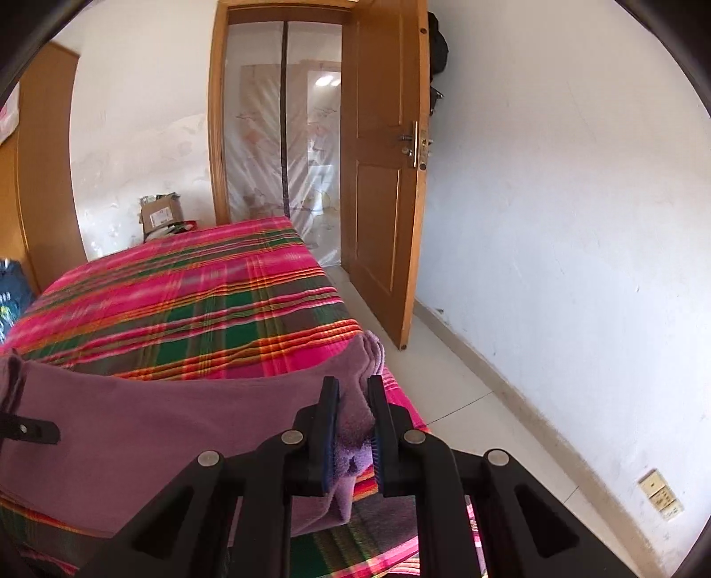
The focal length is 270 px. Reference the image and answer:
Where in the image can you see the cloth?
(156, 418)

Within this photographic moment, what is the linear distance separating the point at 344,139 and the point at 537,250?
1179 mm

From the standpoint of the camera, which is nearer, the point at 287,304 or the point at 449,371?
the point at 287,304

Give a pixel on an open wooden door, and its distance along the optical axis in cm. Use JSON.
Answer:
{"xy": [382, 187], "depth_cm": 109.3}

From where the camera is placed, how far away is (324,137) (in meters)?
1.565

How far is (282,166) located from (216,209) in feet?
1.815

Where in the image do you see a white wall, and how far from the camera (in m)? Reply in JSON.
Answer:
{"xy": [578, 222], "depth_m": 0.621}

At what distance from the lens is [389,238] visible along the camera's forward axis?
1.138 meters

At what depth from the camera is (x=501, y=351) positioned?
104.5 cm

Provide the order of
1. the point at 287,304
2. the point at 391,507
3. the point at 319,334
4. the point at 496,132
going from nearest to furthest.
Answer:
1. the point at 391,507
2. the point at 319,334
3. the point at 287,304
4. the point at 496,132

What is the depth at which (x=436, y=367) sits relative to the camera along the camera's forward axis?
116.0cm

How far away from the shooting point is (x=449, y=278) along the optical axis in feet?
4.158

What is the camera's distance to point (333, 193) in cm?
182.7

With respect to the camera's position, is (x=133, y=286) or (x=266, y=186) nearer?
(x=133, y=286)

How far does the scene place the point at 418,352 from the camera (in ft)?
4.100

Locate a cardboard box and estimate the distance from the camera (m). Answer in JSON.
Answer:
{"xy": [160, 214], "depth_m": 1.128}

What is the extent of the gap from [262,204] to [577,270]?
1805 millimetres

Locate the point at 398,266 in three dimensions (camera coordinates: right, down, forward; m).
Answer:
(0.193, -0.192, 1.124)

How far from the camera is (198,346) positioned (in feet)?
0.858

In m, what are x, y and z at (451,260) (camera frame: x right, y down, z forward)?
(0.470, -0.244, 1.219)

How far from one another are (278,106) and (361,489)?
1.989 metres
